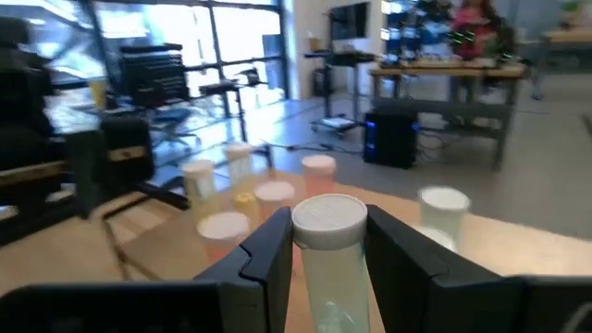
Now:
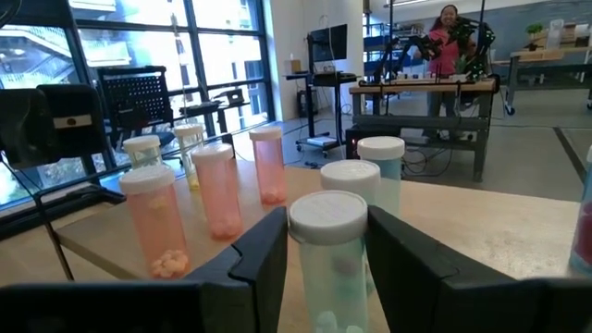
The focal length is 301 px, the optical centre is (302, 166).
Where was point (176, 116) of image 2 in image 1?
[194, 94]
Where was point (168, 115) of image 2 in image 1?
[185, 92]
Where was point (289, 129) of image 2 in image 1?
[304, 108]
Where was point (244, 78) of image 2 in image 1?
[262, 54]
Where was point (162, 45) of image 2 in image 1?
[178, 19]
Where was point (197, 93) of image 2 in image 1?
[214, 70]
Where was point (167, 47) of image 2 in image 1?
[184, 21]
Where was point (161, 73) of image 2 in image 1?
[178, 51]
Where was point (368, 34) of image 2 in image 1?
[391, 10]
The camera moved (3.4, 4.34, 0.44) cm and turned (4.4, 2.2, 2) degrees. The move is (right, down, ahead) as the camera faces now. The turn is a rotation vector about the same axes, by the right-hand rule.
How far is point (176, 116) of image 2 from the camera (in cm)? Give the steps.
In image 1: (194, 94)
Lens distortion: small
Corrected for the turn = (194, 94) rotated by (-4.4, -2.2, -2) degrees = (180, 121)
Disparity in y = 121 - 116 = 5 px, too small to triangulate
Depth by eye ≈ 254.2 cm
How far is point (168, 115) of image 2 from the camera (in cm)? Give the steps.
In image 1: (185, 92)
Lens distortion: small
Corrected for the turn = (185, 92) rotated by (-4.4, -2.2, -2) degrees = (171, 119)
Disparity in y = 119 - 115 = 4 px, too small to triangulate
Depth by eye ≈ 238.8 cm
